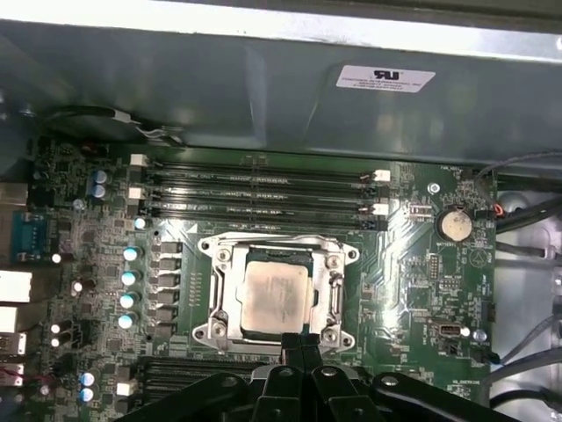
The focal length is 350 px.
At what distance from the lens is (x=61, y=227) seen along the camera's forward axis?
21.8 cm

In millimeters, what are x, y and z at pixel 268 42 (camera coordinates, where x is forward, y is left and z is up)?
(80, 2, 40)

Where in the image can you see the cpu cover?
[226, 291]

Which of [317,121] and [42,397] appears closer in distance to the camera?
[317,121]

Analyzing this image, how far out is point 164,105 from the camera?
0.544 ft

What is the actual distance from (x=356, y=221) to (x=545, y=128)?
0.352 feet

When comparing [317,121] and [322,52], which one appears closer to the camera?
[322,52]

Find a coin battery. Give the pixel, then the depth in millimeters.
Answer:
(454, 224), 222 millimeters

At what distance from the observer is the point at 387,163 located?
0.747 ft

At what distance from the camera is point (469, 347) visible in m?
0.225

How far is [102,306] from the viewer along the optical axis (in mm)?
218

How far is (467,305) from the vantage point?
0.743 ft

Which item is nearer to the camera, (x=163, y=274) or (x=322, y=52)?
(x=322, y=52)

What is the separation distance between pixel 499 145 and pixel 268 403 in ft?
0.580

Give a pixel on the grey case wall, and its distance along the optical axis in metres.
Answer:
[264,79], 0.124 metres

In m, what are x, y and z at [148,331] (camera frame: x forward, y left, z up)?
(0.217, 0.082, -0.073)

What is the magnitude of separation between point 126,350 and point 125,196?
9.7 centimetres

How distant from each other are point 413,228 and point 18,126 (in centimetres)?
22.9

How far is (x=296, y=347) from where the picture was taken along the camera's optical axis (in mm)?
138

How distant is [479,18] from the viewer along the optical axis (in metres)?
0.079
